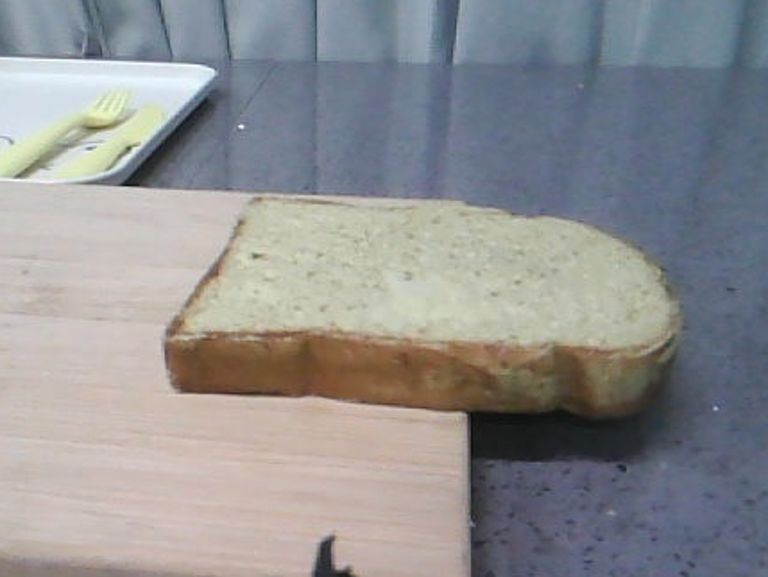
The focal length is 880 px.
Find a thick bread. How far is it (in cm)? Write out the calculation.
Position in the image: (534, 332)
Opposite edges: (197, 288), (679, 323)
Size in the image = sqrt((679 - 197)**2 + (323 - 288)**2) = 483 px
Actual size ~ 14.0 cm
Depth = focal length * actual size / size in the image = 880 * 14.0 / 483 = 25.5 cm
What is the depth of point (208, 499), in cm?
21.0
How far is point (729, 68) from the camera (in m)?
0.686
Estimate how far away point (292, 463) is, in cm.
22.2
